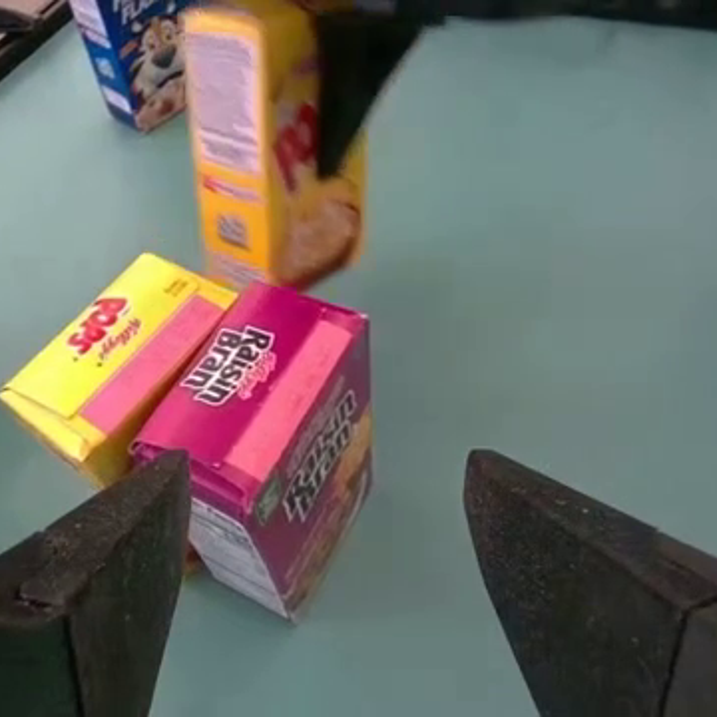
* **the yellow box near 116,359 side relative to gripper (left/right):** left
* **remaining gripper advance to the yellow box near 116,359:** 4 in
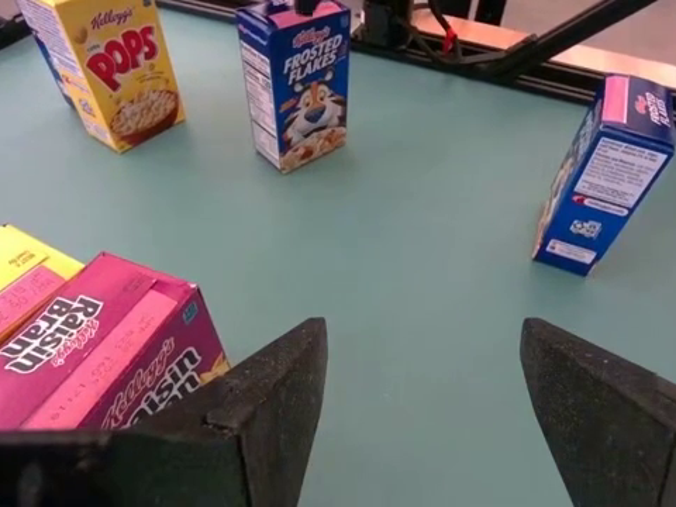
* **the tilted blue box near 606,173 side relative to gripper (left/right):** right
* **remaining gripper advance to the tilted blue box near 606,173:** 7 in
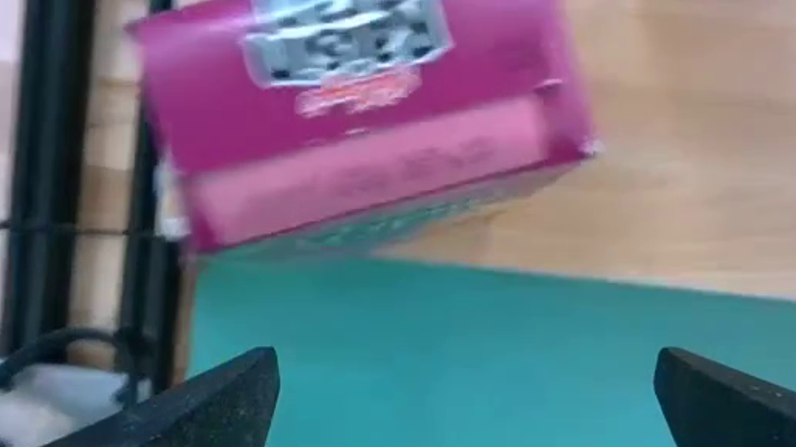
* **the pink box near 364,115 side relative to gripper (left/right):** left
